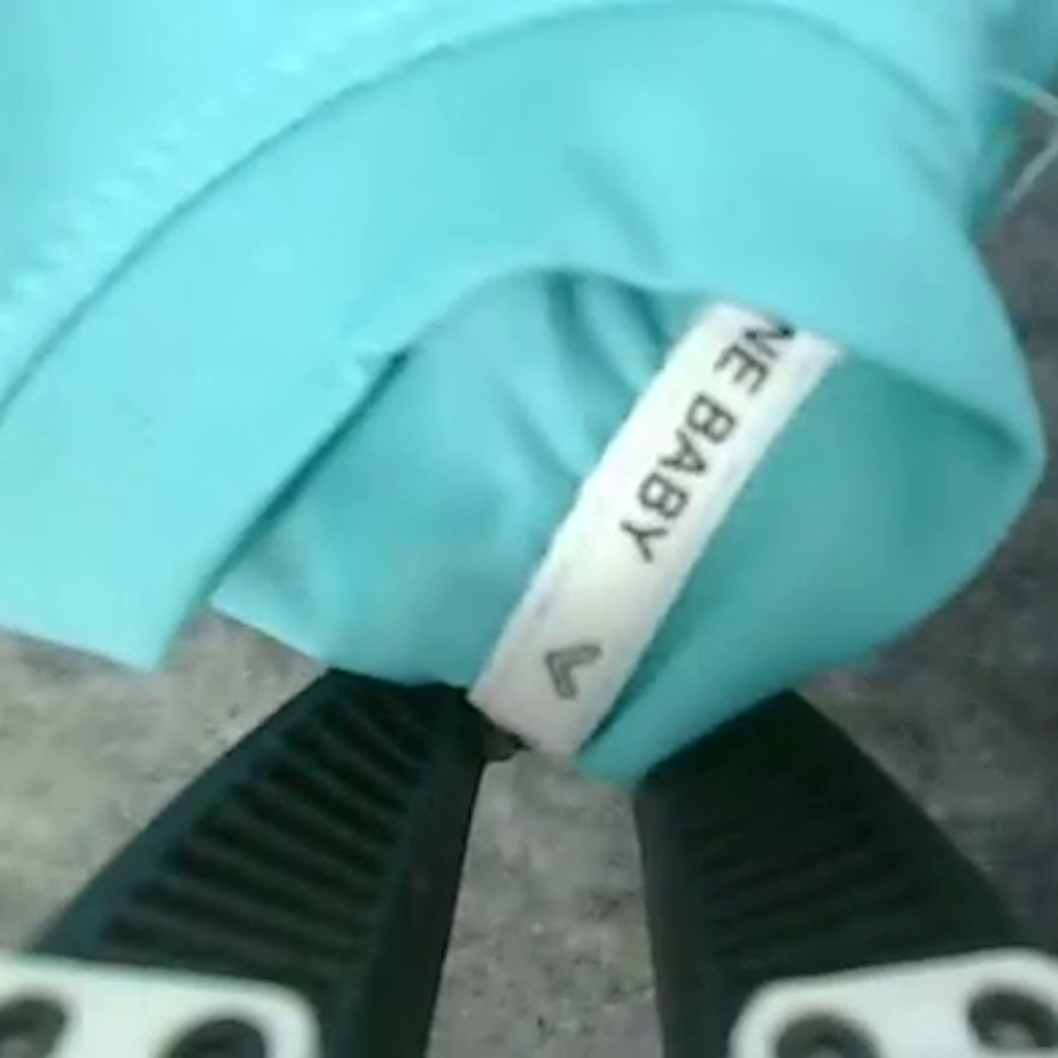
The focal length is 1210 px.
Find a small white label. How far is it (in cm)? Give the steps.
Location: (666, 480)
Edge pixels: (508, 731), (776, 321)
Apparent size = √((776 - 508)² + (731 - 321)²) = 490 px
True size ≈ 4.4 cm
Depth = focal length · true size / apparent size = 1210 · 4.4 / 490 = 10.9 cm
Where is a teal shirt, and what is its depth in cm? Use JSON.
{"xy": [273, 144], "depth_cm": 10.2}
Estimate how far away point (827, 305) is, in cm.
9.7
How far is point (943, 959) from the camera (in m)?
0.08
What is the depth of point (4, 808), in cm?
12.9
